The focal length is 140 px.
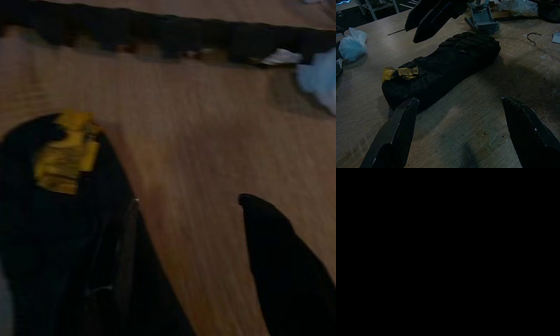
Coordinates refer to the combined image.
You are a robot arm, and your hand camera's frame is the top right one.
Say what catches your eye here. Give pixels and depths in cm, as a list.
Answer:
- sole [441,70]: 20.0 cm

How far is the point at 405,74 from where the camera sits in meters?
0.183

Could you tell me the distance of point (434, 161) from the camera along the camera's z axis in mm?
144

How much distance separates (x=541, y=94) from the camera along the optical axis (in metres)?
0.193

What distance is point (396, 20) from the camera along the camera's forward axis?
0.488 m

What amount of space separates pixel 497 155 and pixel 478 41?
18.5 centimetres

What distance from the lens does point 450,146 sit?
154mm

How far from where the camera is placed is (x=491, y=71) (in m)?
0.235

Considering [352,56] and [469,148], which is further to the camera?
[352,56]

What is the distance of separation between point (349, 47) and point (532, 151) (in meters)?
0.372

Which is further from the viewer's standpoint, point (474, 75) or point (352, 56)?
point (352, 56)

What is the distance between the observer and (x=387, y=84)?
17.8 cm

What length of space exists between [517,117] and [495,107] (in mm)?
99

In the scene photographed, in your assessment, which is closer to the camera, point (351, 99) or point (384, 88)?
point (384, 88)

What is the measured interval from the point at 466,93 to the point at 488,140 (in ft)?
0.238

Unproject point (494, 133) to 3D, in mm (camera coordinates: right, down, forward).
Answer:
(49, 56, 160)

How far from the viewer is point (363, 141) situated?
176mm

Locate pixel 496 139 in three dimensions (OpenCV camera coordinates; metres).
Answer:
(0.050, 0.060, 0.155)
